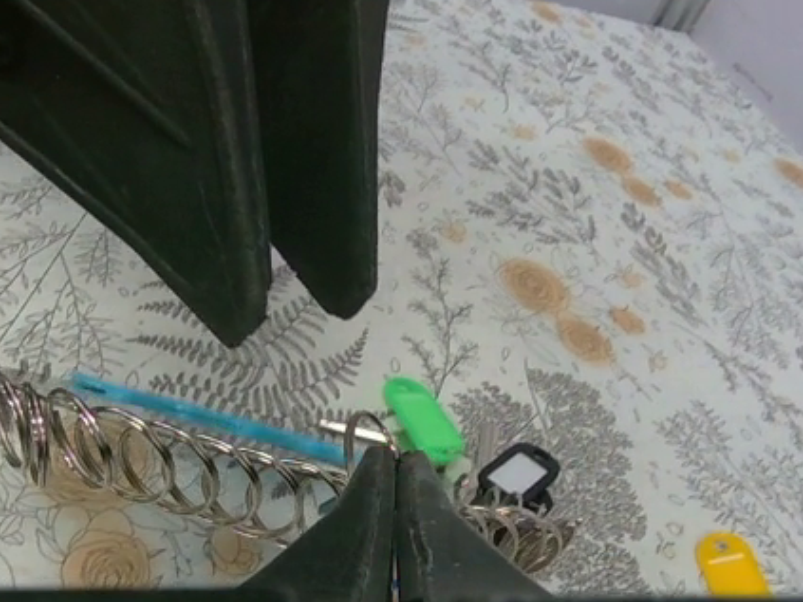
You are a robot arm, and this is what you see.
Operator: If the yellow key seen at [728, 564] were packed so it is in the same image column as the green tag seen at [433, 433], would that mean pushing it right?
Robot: No
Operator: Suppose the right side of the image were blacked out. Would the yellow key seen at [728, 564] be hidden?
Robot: Yes
